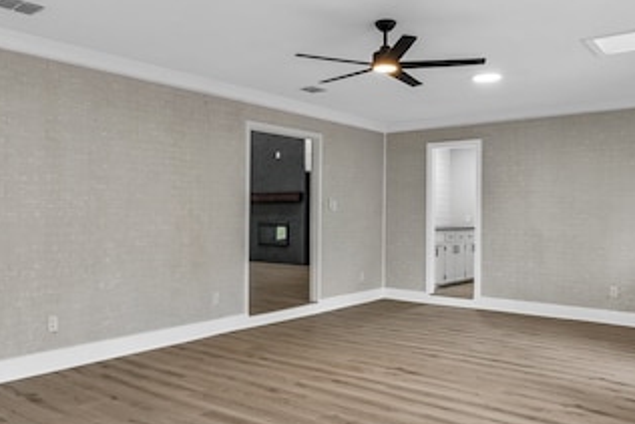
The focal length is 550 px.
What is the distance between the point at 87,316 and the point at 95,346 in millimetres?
266

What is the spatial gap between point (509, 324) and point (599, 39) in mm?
3320

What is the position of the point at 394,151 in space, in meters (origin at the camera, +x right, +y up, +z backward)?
(1.14, 0.91, -8.20)

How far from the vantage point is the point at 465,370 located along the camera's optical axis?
4409 millimetres

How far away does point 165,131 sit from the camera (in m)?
5.15

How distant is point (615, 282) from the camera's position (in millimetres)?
6407

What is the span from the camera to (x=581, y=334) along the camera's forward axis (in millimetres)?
5805

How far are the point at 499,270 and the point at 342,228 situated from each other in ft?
6.96

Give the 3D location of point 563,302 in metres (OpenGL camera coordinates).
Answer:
(2.98, -1.10, -6.75)

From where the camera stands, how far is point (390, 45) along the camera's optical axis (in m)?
4.27

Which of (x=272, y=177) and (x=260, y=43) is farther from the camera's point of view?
(x=272, y=177)

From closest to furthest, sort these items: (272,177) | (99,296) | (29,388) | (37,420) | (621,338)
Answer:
(37,420), (29,388), (99,296), (621,338), (272,177)

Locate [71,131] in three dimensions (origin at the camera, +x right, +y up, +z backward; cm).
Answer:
(-204, 67, -442)

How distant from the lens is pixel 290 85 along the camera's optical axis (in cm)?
571

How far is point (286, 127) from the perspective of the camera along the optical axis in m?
6.53

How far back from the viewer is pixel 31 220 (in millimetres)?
4152

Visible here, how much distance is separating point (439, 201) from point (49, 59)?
6719 mm

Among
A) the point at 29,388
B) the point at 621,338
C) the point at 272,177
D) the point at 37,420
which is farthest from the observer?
the point at 272,177

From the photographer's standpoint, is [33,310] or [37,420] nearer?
[37,420]

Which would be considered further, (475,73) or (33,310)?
(475,73)

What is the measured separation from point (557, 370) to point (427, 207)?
3715mm

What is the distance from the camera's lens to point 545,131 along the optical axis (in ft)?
22.8

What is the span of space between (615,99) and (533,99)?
0.92m
